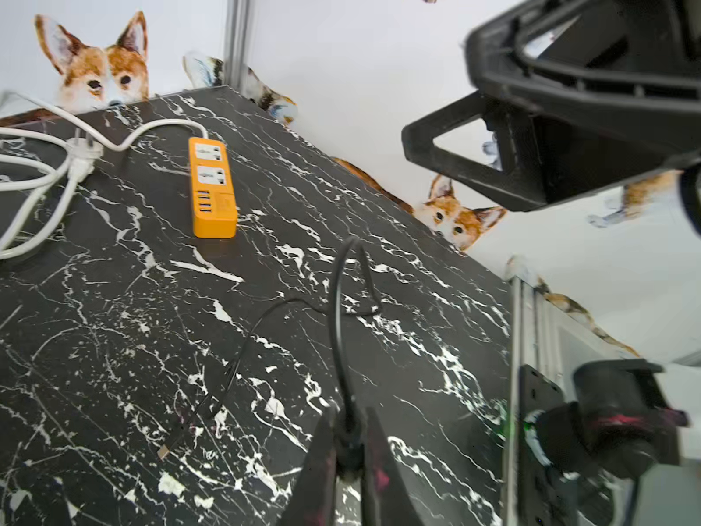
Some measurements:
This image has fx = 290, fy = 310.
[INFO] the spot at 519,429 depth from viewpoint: 0.375 metres
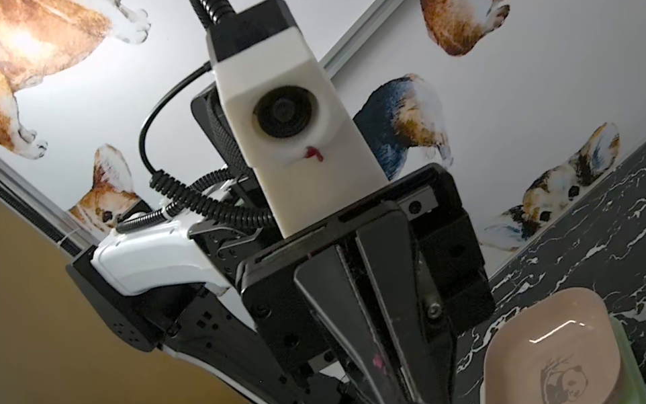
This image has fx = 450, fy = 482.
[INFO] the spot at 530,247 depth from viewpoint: 0.685 metres
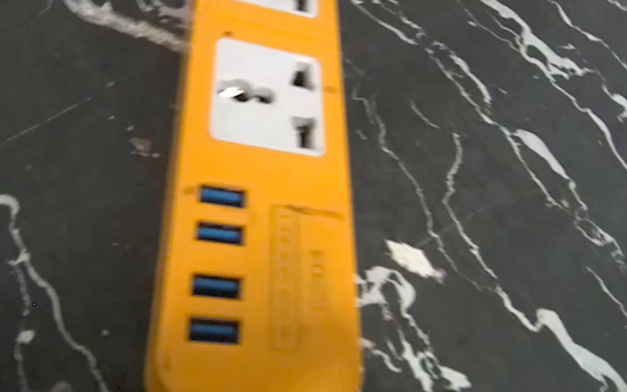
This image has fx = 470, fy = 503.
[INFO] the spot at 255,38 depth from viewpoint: 0.141 metres
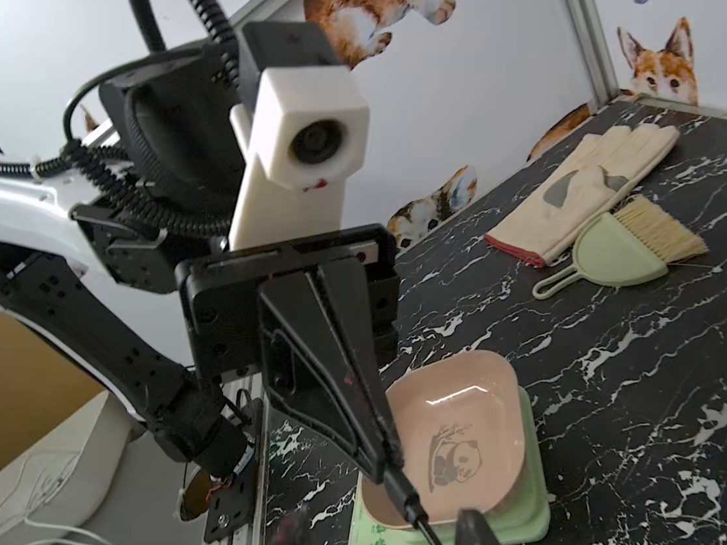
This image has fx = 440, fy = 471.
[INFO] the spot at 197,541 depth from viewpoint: 0.548 metres
